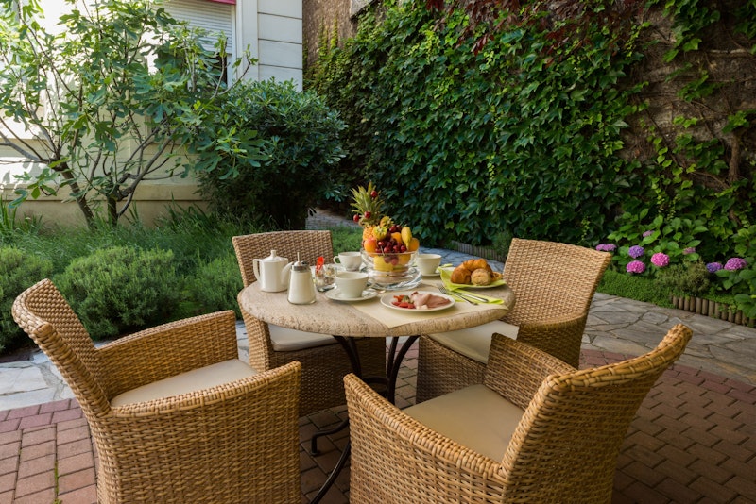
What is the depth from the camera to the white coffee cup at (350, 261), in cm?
227.7
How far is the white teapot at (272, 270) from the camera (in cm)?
194.9
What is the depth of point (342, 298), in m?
1.878
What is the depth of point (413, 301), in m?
1.799
